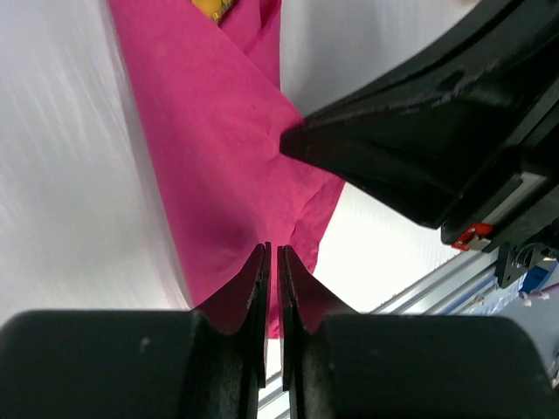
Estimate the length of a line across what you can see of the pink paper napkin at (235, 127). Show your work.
Actual size ≈ 6.6 cm
Endpoints: (150, 153), (295, 110)
Size in pixels = sqrt((295 - 150)^2 + (153 - 110)^2) = 151 px
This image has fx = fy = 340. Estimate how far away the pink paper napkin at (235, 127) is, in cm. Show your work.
Depth = focal length * actual size / size in pixels = 340 * 6.6 / 151 = 14.9 cm
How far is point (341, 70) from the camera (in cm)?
17.4
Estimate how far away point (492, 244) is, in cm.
13.5
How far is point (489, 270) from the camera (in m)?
0.355
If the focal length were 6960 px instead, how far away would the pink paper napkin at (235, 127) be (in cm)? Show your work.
Depth = focal length * actual size / size in pixels = 6960 * 6.6 / 151 = 304.2 cm
